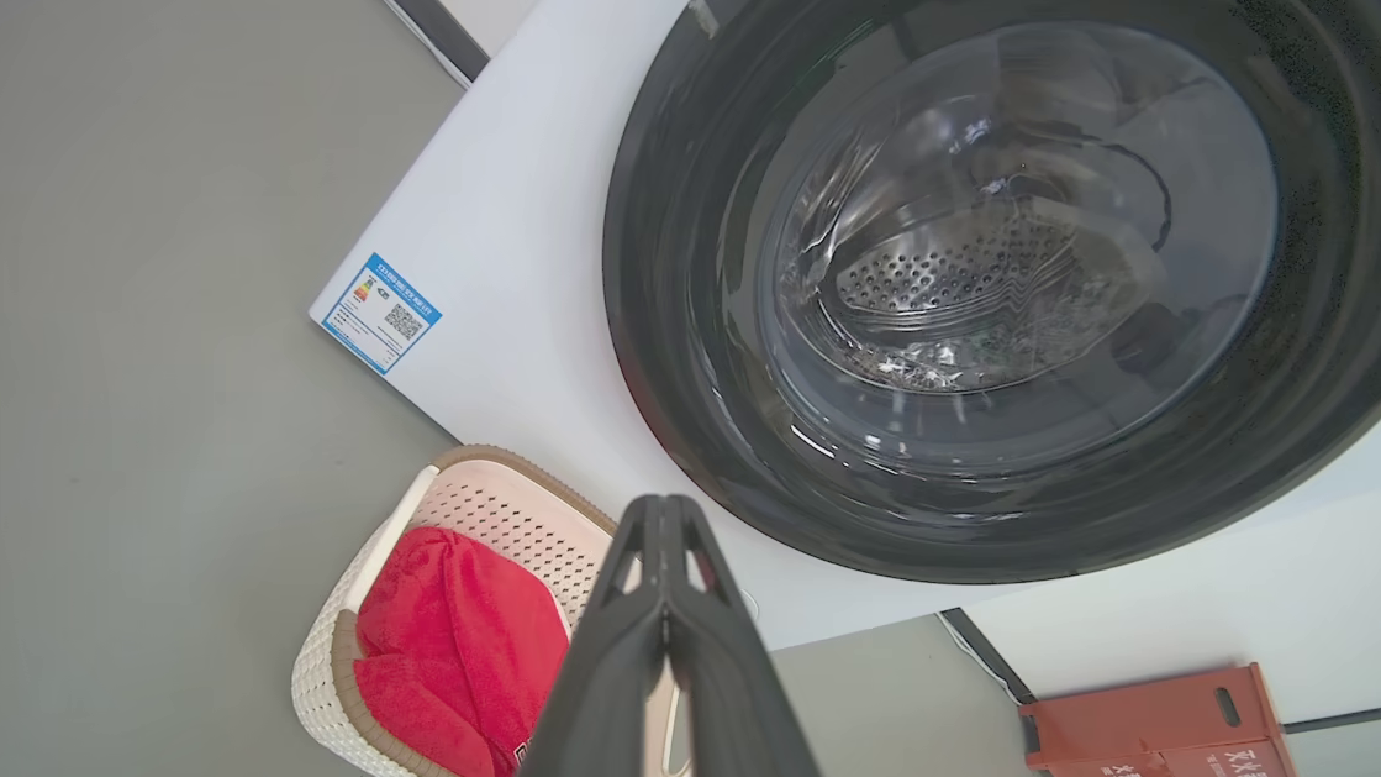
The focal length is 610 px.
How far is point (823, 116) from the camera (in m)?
0.347
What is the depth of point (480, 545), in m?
0.530
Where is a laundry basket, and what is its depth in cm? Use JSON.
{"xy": [485, 494], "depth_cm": 50.3}
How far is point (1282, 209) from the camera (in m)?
0.310
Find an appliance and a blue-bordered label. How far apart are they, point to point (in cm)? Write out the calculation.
Appliance: at (485, 235), depth ≈ 45.5 cm
Blue-bordered label: at (381, 315), depth ≈ 53.5 cm
Difference in the image plane ≈ 12.5 cm
Depth difference = 53.5 − 45.5 = 8.0 cm
Straight-line distance = √(difference in the image plane² + depth difference²) = √(12.5² + 8.0²) = 14.8 cm
